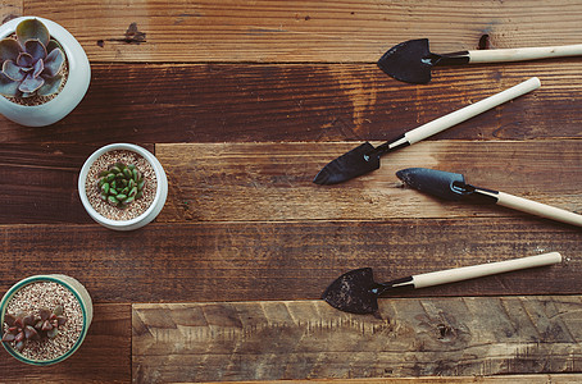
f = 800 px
the wooden trowel handle @ x=483, y=270 breadth - 1.0 centimeters
the white ceramic pot @ x=150, y=209 grip opening - 7.1 centimeters
the potted succulent plant @ x=122, y=186 aperture needed - 7.3 centimeters
the wooden trowel handle @ x=483, y=270 long side - 13.0 centimeters
